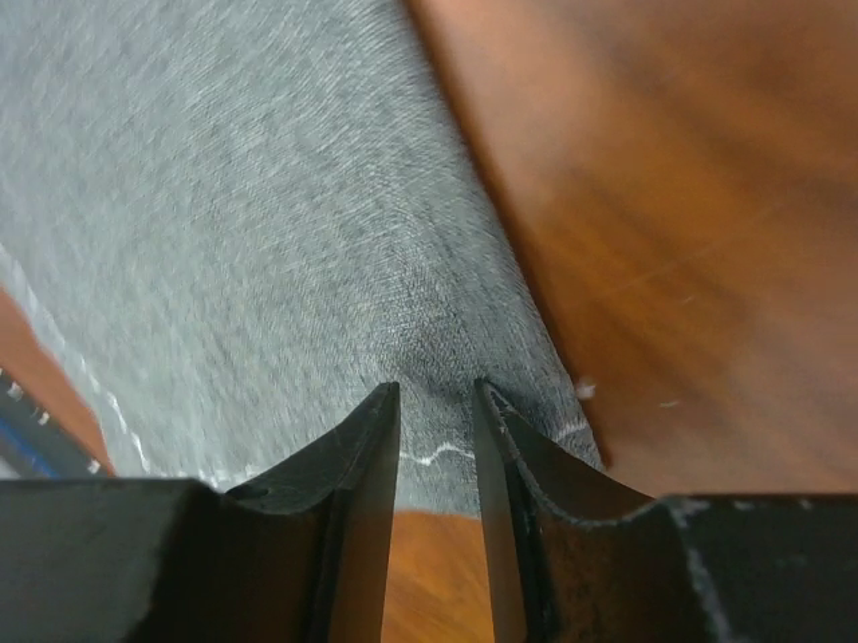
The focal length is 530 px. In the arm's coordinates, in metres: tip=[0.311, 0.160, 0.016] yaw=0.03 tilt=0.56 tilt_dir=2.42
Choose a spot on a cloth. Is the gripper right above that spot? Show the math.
Cloth: pixel (251, 233)
Where the gripper would land: (440, 386)
Gap right in the picture ≈ -0.065 m
Gap up in the picture ≈ 0.036 m
Picture right, in the arm's axes = (cos(yaw), sin(yaw)) = (cos(0.03), sin(0.03)) = (1.000, 0.030)
Picture up, in the arm's axes = (-sin(yaw), cos(yaw)) = (-0.030, 1.000)
Move = gap right · picture right + gap up · picture up = -0.065 · (1.000, 0.030) + 0.036 · (-0.030, 1.000) = (-0.066, 0.034) m
Goal = tip + move = (0.311, 0.160) + (-0.066, 0.034) = (0.245, 0.194) m
Length of the move = √((-0.066)² + 0.034²) = 0.074 m
Lined up (within 0.02 m)? 0.074 ≥ 0.02, so no
